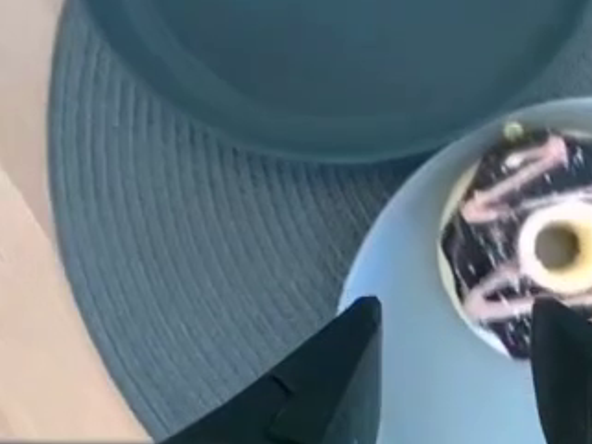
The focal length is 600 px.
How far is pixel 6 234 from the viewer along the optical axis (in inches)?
9.69

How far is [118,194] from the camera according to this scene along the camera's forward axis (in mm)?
242

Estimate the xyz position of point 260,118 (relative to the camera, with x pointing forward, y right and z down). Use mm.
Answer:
(224, -12, -37)

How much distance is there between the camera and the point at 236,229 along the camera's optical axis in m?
0.235

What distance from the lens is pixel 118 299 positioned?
9.34 inches

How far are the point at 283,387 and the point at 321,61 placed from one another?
0.178m

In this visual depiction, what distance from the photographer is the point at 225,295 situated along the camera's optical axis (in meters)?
0.233

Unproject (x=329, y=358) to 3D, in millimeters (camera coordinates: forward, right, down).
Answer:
(79, 5, 18)

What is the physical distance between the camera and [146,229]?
0.239 meters

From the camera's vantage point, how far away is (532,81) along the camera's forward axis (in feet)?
0.653

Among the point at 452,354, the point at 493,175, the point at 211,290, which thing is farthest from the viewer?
the point at 211,290

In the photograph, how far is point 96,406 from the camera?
0.770 feet

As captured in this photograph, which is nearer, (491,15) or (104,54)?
(491,15)

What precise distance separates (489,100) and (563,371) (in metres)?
0.142

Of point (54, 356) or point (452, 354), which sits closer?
point (452, 354)

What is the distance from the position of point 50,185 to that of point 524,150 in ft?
0.580

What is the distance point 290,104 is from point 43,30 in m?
0.103

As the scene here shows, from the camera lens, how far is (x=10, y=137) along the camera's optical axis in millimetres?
250

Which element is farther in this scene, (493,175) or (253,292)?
(253,292)

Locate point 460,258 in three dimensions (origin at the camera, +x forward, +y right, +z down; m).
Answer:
(0.192, 0.055, 0.012)

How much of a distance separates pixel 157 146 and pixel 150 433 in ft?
0.354

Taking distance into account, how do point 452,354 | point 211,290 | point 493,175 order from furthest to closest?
point 211,290
point 452,354
point 493,175

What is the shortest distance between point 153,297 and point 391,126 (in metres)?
0.110
